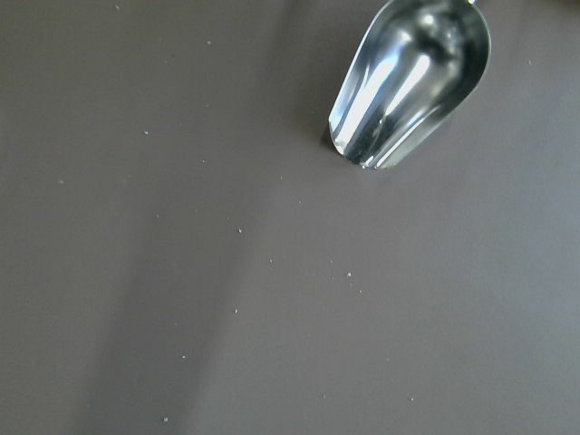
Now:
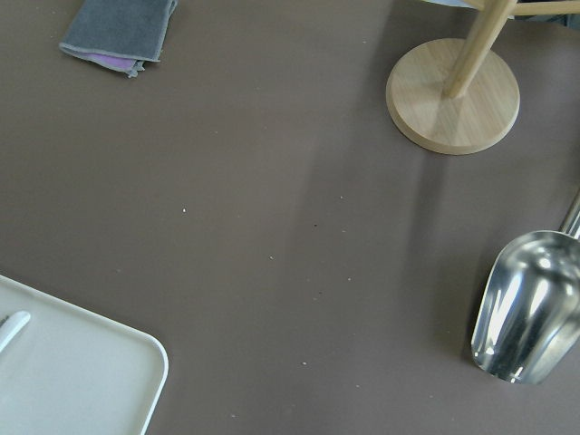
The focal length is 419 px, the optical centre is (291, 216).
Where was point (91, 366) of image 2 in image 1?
out of view
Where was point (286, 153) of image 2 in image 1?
out of view
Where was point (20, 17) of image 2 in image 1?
out of view
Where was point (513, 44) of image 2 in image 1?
out of view
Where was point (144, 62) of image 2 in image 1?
out of view
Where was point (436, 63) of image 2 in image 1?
out of view
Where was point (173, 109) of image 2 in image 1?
out of view
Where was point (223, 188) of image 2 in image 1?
out of view
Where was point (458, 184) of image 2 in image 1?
out of view
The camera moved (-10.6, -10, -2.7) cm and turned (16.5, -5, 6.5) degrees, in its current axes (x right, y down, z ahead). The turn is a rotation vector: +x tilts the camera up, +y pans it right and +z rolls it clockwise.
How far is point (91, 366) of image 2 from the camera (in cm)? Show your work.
In image 1: out of view, so can't triangulate
Depth by eye ≈ 42.9 cm
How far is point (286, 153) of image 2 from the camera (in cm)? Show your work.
In image 1: out of view, so can't triangulate
Depth by eye ≈ 48.7 cm
